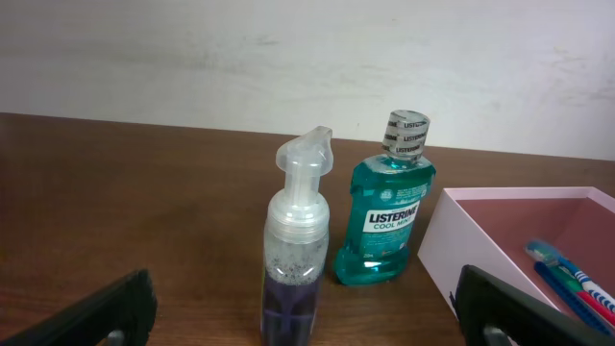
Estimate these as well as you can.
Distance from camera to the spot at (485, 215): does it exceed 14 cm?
Yes
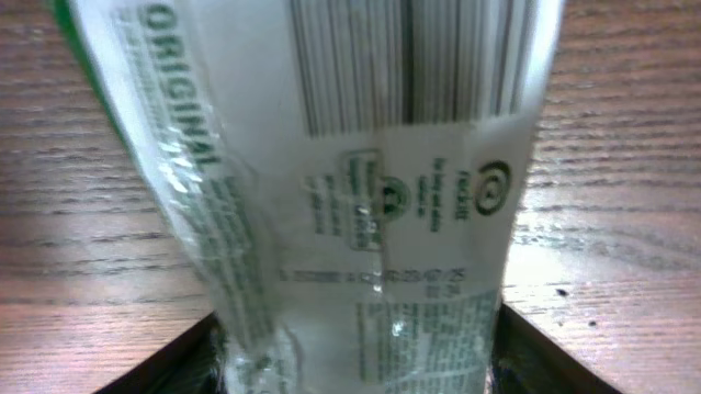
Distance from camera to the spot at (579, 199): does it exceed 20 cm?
No
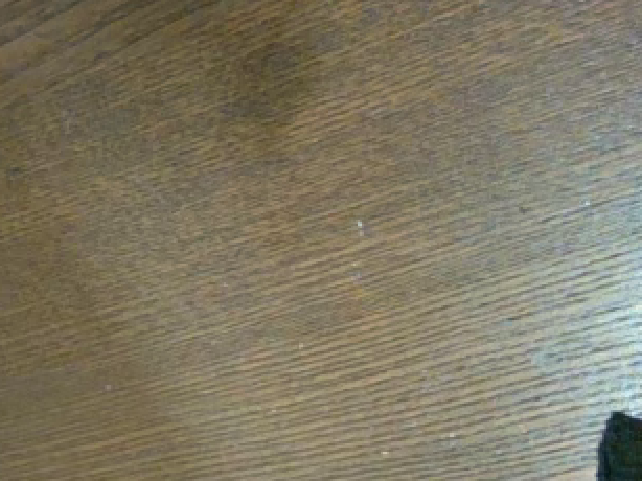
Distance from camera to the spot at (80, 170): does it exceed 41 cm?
No
